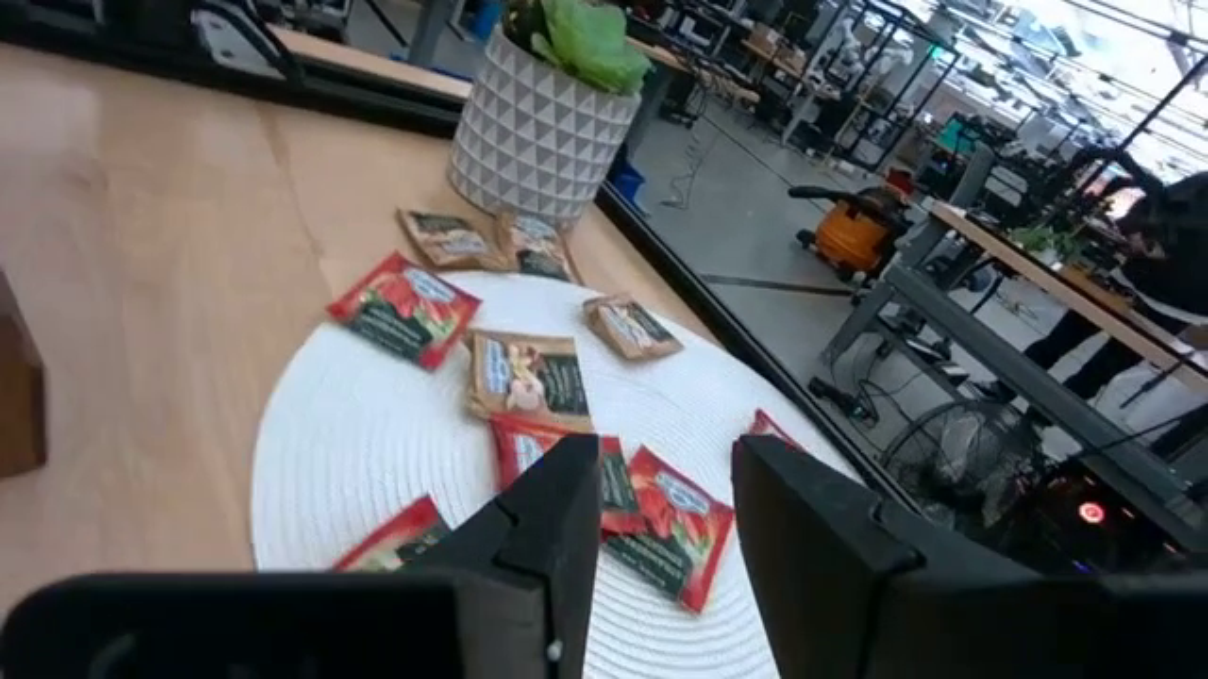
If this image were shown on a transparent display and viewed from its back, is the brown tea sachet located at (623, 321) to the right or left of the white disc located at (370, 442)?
Left

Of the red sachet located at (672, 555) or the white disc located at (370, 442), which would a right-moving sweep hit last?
The red sachet

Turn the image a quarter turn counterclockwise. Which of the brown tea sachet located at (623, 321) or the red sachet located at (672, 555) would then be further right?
The red sachet

